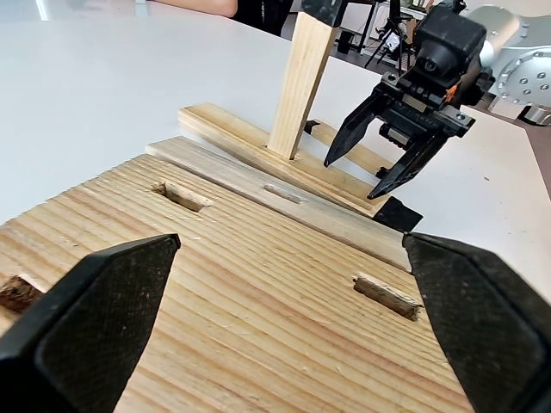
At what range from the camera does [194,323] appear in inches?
4.60

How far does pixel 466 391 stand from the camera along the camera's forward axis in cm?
6.3

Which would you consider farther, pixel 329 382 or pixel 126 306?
pixel 329 382

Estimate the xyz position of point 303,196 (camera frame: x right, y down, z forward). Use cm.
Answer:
(1.6, -2.1, 20.5)

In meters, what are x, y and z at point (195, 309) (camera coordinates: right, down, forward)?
(-0.041, 0.040, 0.122)

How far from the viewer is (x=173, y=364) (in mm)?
104

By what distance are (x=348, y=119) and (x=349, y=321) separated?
0.176 metres

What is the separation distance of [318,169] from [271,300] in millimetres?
144

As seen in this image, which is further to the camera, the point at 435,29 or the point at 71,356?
the point at 435,29

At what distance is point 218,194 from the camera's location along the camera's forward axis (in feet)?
0.588

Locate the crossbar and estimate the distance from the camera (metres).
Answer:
(300, 82), 0.201 metres

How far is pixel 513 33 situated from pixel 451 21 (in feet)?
0.358

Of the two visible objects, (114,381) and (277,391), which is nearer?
(114,381)

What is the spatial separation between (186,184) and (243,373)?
12.4 cm

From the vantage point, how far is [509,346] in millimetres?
52

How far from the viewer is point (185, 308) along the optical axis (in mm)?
121

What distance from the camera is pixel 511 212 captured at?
28.8 centimetres

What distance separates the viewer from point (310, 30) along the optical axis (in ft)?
0.595
